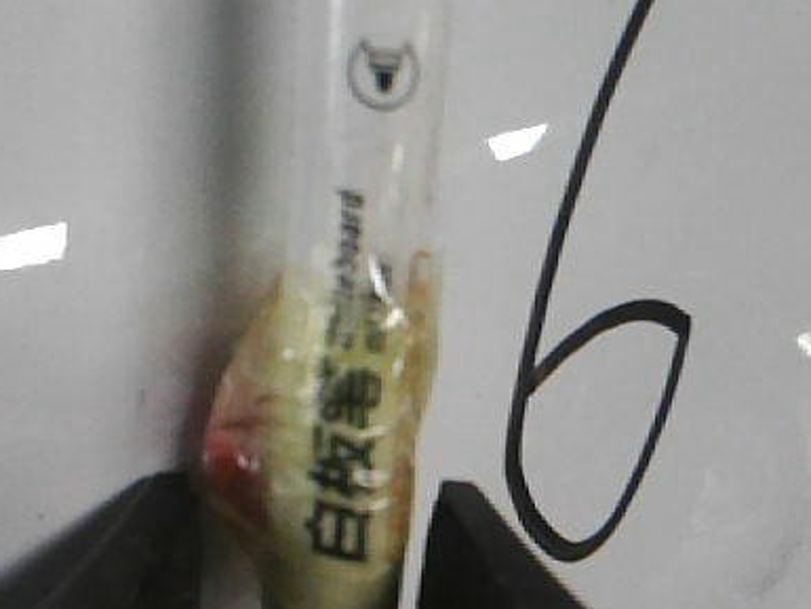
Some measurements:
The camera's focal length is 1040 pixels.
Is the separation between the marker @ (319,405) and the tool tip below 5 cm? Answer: yep
